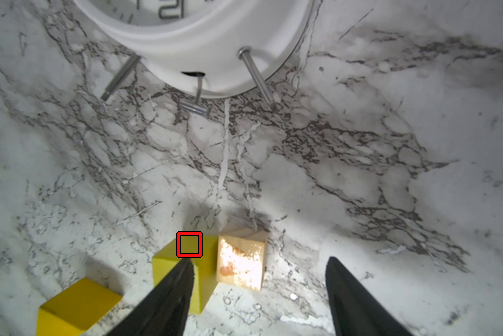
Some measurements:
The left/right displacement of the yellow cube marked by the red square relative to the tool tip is 0.045 m left.
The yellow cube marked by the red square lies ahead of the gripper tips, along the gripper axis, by 0.025 m.
